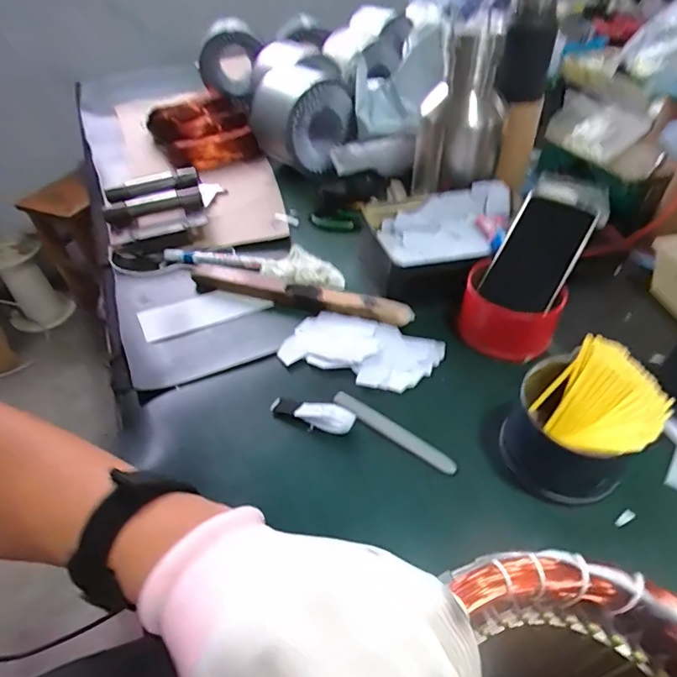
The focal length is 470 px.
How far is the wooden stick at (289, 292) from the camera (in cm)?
57.5
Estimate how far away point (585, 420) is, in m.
0.355
